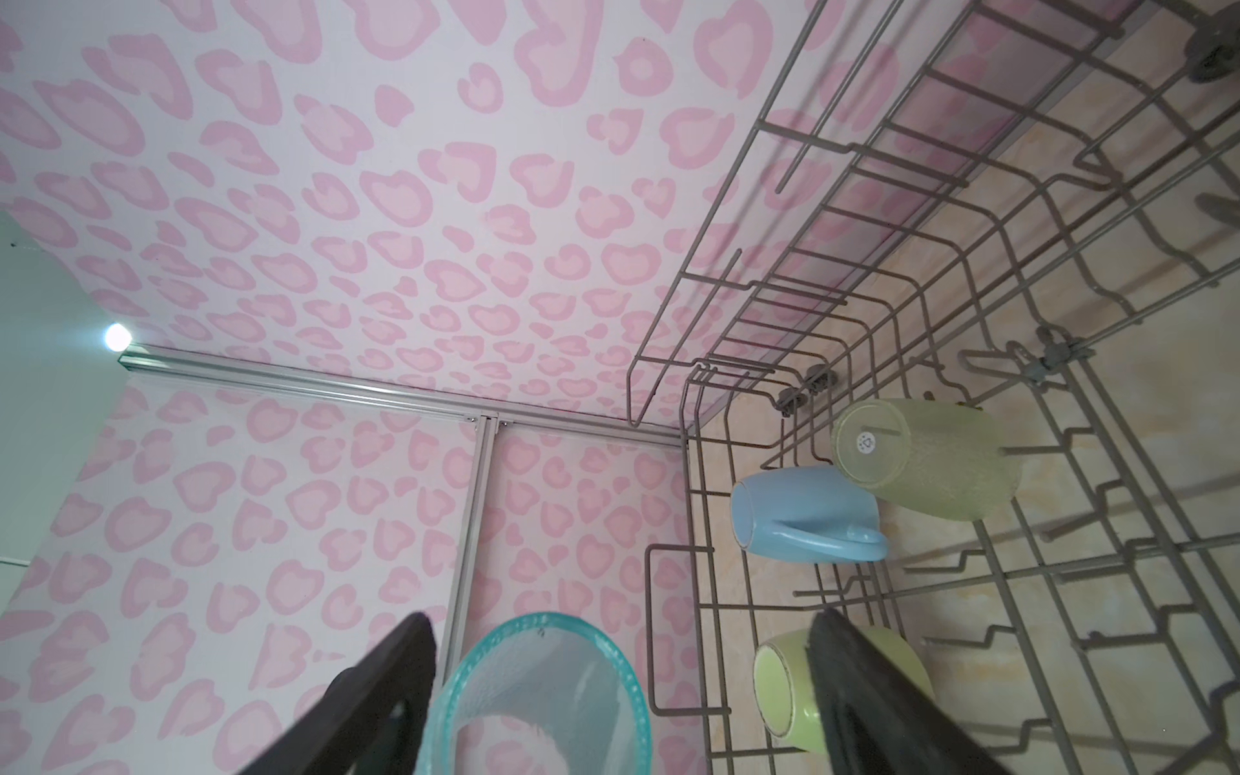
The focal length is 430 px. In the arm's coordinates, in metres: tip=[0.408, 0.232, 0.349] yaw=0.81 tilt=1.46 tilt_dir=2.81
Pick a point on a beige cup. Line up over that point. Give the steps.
Beige cup: pixel (781, 666)
Going straight down, the gripper lands: right of the image
Gap right in the image ≈ -0.218 m
Gap up in the image ≈ 0.026 m
Image right, in the arm's axes = (cos(yaw), sin(yaw)) = (cos(0.81), sin(0.81)) = (0.689, 0.724)
Image up, in the arm's axes = (-sin(yaw), cos(yaw)) = (-0.724, 0.689)
Move = gap right × image right + gap up × image up = -0.218 × (0.689, 0.724) + 0.026 × (-0.724, 0.689) = (-0.169, -0.140) m
Target = tip + move = (0.408, 0.232) + (-0.169, -0.140) = (0.239, 0.092) m
Length of the move = √((-0.169)² + (-0.140)²) = 0.219 m
Lined up already (within 0.02 m)? 0.219 ≥ 0.02, so no
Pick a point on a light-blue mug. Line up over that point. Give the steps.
Light-blue mug: pixel (803, 515)
Going straight down, the gripper lands: right of the image
Gap right in the image ≈ -0.186 m
Gap up in the image ≈ 0.124 m
Image right, in the arm's axes = (cos(yaw), sin(yaw)) = (cos(0.81), sin(0.81)) = (0.689, 0.724)
Image up, in the arm's axes = (-sin(yaw), cos(yaw)) = (-0.724, 0.689)
Move = gap right × image right + gap up × image up = -0.186 × (0.689, 0.724) + 0.124 × (-0.724, 0.689) = (-0.218, -0.049) m
Target = tip + move = (0.408, 0.232) + (-0.218, -0.049) = (0.190, 0.183) m
Length of the move = √((-0.218)² + (-0.049)²) = 0.223 m
Lined up already (within 0.02 m)? 0.223 ≥ 0.02, so no
